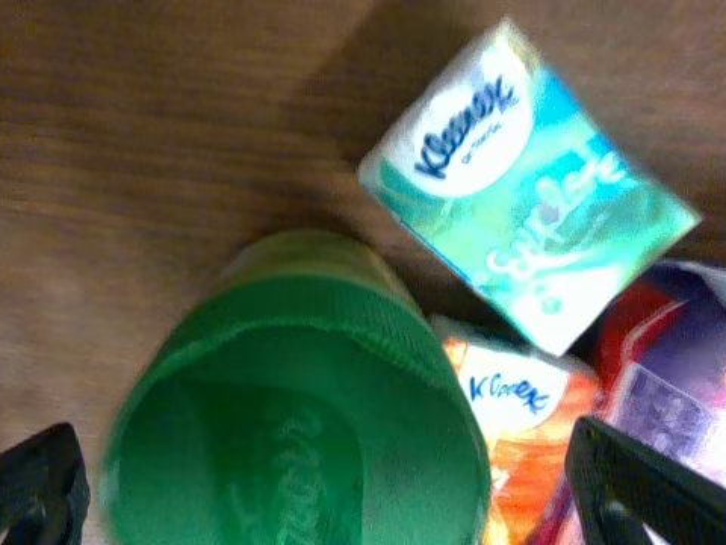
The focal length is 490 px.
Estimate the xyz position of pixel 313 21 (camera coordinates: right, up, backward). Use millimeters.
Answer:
(-14, 73, -142)

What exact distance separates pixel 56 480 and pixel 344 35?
13.2 centimetres

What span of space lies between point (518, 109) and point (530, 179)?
0.02 m

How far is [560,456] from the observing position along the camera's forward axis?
15.4 centimetres

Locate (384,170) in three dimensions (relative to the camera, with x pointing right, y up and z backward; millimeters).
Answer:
(5, 26, -126)

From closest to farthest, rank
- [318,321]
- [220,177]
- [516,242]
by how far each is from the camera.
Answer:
1. [318,321]
2. [516,242]
3. [220,177]

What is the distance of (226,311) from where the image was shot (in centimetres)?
8.0

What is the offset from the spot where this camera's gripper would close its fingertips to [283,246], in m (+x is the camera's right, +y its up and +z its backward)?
(-0.014, 0.041, -0.035)

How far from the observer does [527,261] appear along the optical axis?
130 millimetres

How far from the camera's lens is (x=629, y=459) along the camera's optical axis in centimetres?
8.1

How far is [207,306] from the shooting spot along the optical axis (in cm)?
8.7

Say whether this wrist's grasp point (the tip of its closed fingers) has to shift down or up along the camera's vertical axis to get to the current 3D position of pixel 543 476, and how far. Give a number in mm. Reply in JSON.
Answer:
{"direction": "down", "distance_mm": 29}

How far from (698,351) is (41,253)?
7.42 inches

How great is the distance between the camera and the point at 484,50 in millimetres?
121

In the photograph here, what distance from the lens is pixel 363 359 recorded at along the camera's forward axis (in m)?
0.07

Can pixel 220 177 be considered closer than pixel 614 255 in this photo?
No

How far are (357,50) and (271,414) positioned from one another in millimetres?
111

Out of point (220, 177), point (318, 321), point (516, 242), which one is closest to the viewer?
point (318, 321)

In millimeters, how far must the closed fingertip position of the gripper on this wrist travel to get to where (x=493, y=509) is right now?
89

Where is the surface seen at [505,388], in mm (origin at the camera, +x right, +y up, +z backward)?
(41, -33, -145)

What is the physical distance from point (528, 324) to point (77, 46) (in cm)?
15.2

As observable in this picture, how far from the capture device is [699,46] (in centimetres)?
15.2

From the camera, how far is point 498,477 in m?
0.15

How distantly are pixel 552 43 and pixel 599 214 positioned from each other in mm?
57

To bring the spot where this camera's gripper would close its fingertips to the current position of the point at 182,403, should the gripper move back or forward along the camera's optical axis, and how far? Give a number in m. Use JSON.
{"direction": "back", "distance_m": 0.019}

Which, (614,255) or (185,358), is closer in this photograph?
(185,358)
